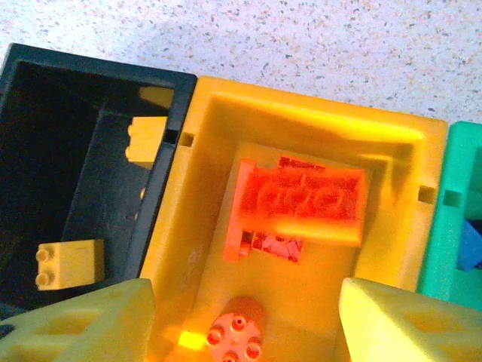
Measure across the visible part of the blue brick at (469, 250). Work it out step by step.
Real size ≈ 2.7 cm
Edge pixels: (469, 221), (469, 270)
Apparent size = 270 - 221 = 49 px
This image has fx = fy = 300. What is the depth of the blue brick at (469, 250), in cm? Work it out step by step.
Distance = focal length × real size / apparent size = 300 × 2.7 / 49 = 16.5 cm
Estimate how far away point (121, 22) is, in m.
0.257
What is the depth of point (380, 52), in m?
0.217
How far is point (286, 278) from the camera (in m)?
0.202
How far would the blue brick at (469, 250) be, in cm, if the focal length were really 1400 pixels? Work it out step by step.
Distance = focal length × real size / apparent size = 1400 × 2.7 / 49 = 77.1 cm
